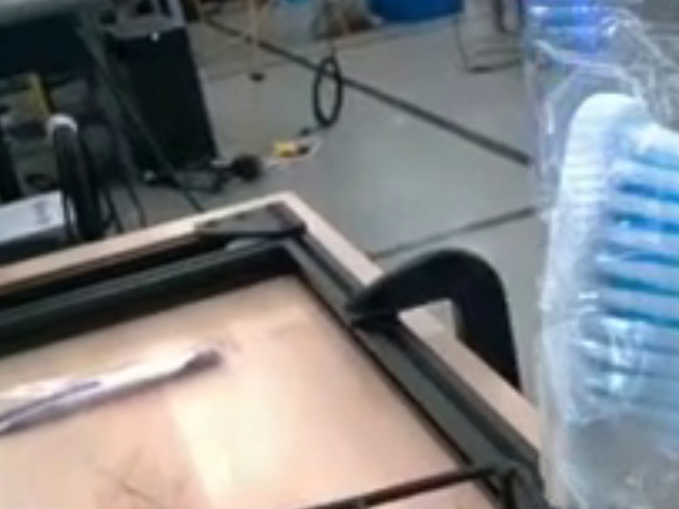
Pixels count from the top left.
Question: How far apart, point to point, are the wrapped toothbrush at <640, 266> and the spot at <630, 480>?
Answer: 1.9 cm or so.

Question: How far apart, point to point, are the spot at <663, 333> and the spot at <265, 5>?
Answer: 650.7 cm or so.

Question: How far apart, point to point, are the spot at <483, 175> and the spot at <55, 326>?
Answer: 309.4 cm or so.

Question: How far apart, point to point, are the spot at <473, 443> and the spot at <503, 336>?
Answer: 13.7 cm or so.

Question: I'd like the distance from the camera to the wrapped toothbrush at <640, 266>.
Answer: 9.1 cm from the camera.

